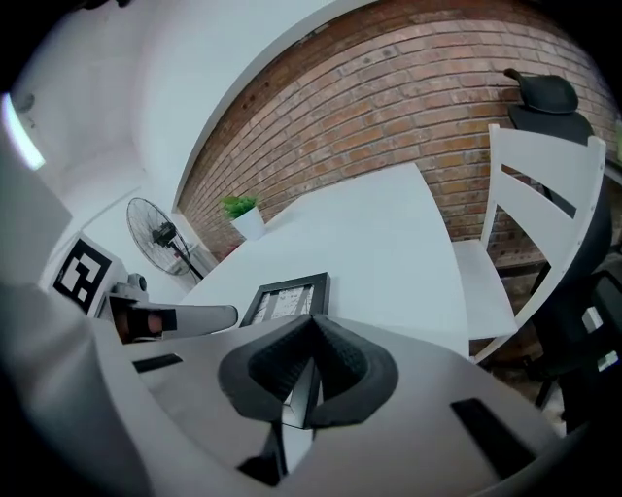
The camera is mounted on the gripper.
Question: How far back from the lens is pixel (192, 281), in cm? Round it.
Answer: That's 185 cm.

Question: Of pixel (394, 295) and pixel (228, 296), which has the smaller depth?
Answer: It's pixel (394, 295).

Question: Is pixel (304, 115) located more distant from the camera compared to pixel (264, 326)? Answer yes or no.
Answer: Yes.

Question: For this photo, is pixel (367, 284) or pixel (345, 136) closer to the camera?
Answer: It's pixel (367, 284).

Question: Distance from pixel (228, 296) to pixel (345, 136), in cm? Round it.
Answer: Approximately 71 cm.

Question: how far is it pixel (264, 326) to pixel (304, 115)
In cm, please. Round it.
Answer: 80 cm

